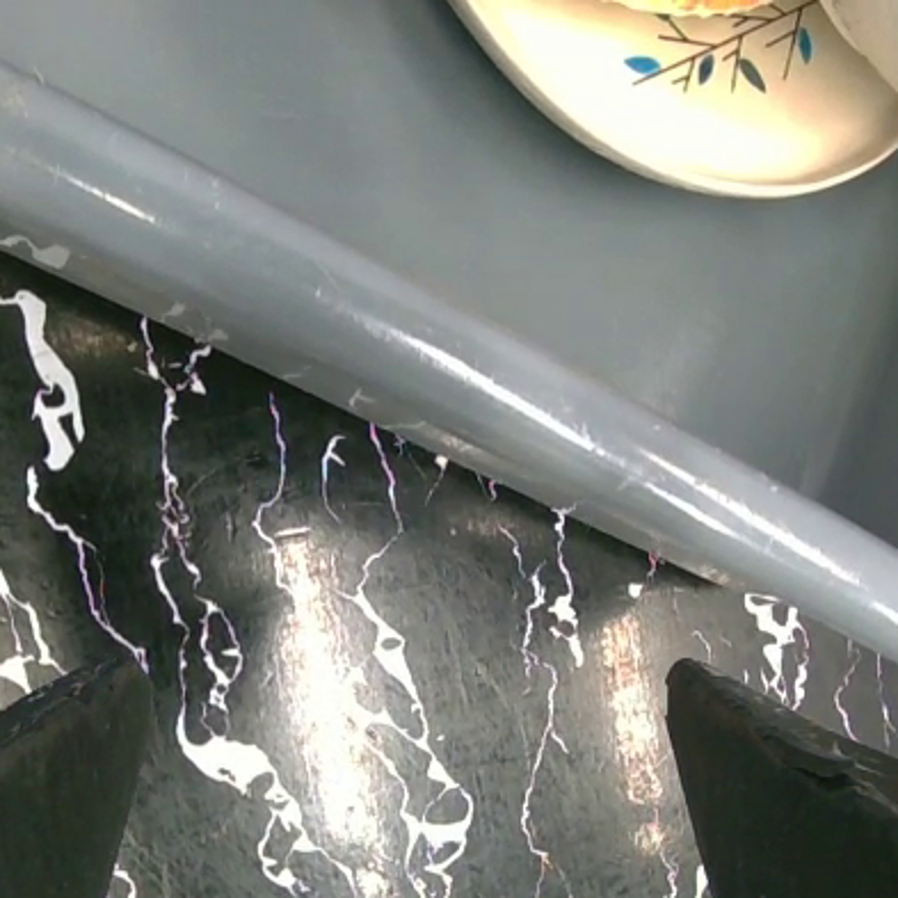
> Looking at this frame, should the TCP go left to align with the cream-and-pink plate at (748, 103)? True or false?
False.
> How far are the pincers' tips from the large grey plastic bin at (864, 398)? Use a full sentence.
The large grey plastic bin sits 27.7 centimeters from the gripper's fingertips.
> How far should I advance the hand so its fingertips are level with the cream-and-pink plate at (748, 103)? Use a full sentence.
The gripper's remaining advance to be level with the cream-and-pink plate at (748, 103) is 21.9 centimeters.
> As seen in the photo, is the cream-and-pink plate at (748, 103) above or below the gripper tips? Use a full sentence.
The cream-and-pink plate at (748, 103) appears above the gripper tips in the photo.
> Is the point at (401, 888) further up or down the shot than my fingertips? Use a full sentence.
In the shot, the point at (401, 888) appears further down.
